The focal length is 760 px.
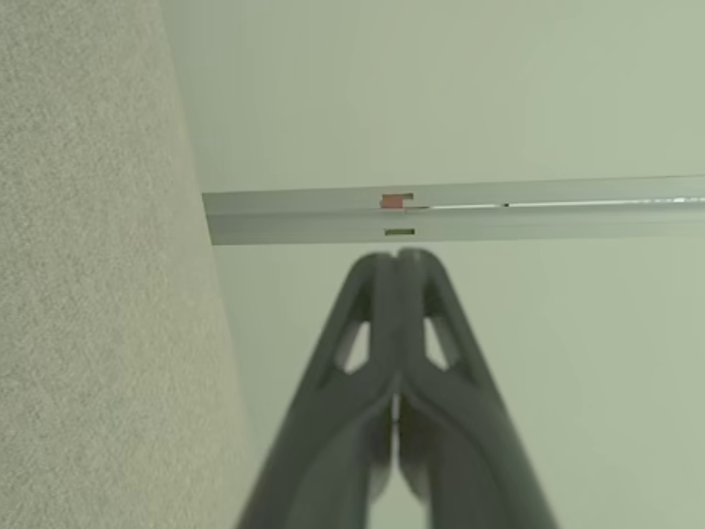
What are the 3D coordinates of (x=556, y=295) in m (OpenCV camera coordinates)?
(0.237, 0.035, 0.871)

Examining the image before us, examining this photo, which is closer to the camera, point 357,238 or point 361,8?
point 361,8

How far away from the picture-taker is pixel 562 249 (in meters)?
0.84

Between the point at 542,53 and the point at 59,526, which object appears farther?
the point at 542,53

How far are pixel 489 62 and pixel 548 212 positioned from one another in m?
0.18

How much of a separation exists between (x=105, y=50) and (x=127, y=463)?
7.57 inches

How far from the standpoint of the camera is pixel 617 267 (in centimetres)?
84.1

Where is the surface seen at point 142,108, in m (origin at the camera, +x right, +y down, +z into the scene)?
(-0.106, -0.079, 0.381)

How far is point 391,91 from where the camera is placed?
30.01 inches

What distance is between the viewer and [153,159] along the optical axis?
0.39m

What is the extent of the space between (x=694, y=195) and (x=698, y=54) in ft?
0.50

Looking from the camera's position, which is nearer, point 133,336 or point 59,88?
point 59,88

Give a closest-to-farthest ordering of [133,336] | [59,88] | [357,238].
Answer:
1. [59,88]
2. [133,336]
3. [357,238]

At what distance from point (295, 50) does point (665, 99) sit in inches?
14.67

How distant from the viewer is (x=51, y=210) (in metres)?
0.29

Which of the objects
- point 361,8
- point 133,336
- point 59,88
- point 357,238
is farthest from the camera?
point 357,238

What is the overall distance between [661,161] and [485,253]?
0.21 meters

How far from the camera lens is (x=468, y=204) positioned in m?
0.82

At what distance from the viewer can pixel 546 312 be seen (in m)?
0.88

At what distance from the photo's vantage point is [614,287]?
856mm

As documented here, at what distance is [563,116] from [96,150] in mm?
547

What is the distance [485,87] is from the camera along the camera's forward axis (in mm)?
748

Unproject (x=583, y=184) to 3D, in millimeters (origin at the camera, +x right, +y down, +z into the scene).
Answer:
(246, -86, 791)
